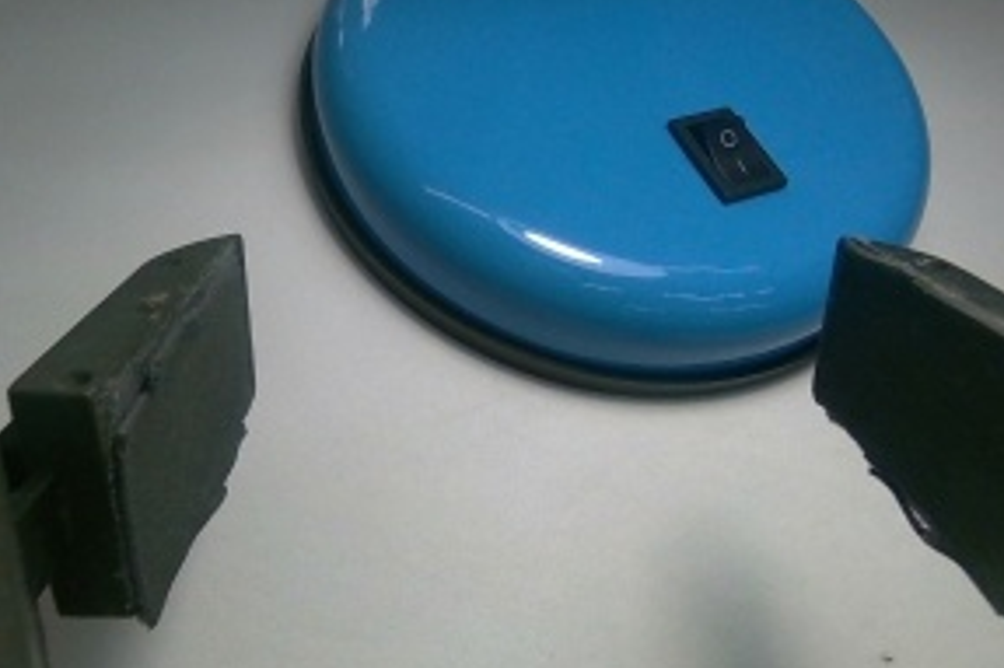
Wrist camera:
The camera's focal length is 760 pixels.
1. Can you tell how far the small black rocker switch located at (729, 152) is from the camera, in m? Round it.
0.15 m
2. The small black rocker switch located at (729, 152) width, in m? Round it.
0.02 m
